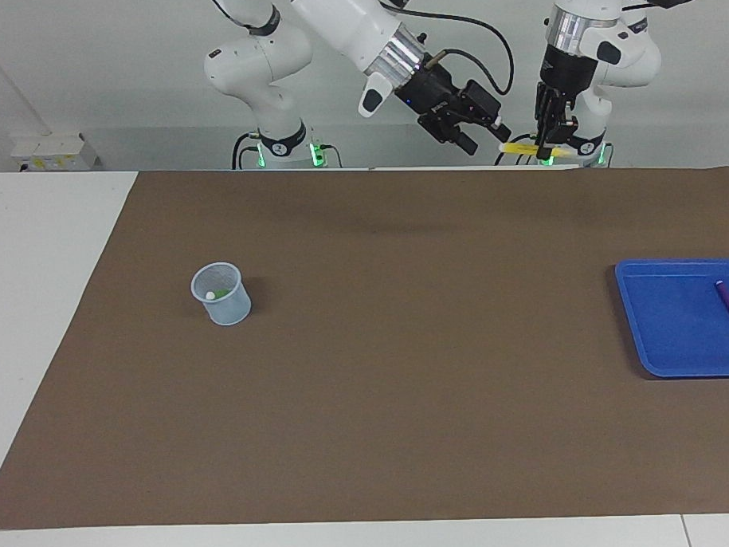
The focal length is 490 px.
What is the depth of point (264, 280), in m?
1.044
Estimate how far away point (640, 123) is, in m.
1.948
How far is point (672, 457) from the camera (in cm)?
84.3
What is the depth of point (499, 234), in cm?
113.1
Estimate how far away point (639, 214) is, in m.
1.164
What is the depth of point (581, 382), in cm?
92.4
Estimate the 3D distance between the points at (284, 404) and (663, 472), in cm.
67.2
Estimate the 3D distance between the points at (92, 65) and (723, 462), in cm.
208.3
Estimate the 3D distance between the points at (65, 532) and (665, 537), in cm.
94.0
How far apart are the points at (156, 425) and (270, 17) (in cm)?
84.6
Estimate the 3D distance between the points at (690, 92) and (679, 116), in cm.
10.8
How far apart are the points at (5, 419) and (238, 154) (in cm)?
85.2
